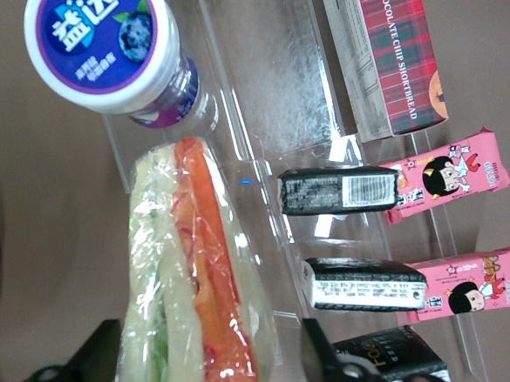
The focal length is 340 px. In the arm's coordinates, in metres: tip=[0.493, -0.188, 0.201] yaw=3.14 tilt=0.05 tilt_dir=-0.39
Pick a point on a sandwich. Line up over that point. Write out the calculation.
Sandwich: pixel (197, 297)
Spot straight below the gripper: (213, 324)
Gap right in the picture ≈ -0.004 m
Gap up in the picture ≈ 0.020 m
Picture right, in the arm's axes = (cos(yaw), sin(yaw)) = (cos(3.14), sin(3.14)) = (-1.000, 0.002)
Picture up, in the arm's axes = (-sin(yaw), cos(yaw)) = (-0.002, -1.000)
Move = gap right * picture right + gap up * picture up = -0.004 * (-1.000, 0.002) + 0.020 * (-0.002, -1.000) = (0.004, -0.020) m
New position = tip + move = (0.493, -0.188) + (0.004, -0.020) = (0.497, -0.208) m
Distance to move = sqrt(0.004^2 + (-0.020)^2) = 0.02040 m
Lined up already (within 0.02 m)? 0.02040 >= 0.02, so no
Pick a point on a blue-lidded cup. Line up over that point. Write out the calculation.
Blue-lidded cup: pixel (110, 52)
Spot straight below the gripper: (213, 324)
Gap right in the picture ≈ -0.031 m
Gap up in the picture ≈ 0.114 m
Picture right, in the arm's axes = (cos(yaw), sin(yaw)) = (cos(3.14), sin(3.14)) = (-1.000, 0.002)
Picture up, in the arm's axes = (-sin(yaw), cos(yaw)) = (-0.002, -1.000)
Move = gap right * picture right + gap up * picture up = -0.031 * (-1.000, 0.002) + 0.114 * (-0.002, -1.000) = (0.031, -0.114) m
New position = tip + move = (0.493, -0.188) + (0.031, -0.114) = (0.524, -0.302) m
Distance to move = sqrt(0.031^2 + (-0.114)^2) = 0.118 m
Lined up already (within 0.02 m)? 0.118 >= 0.02, so no
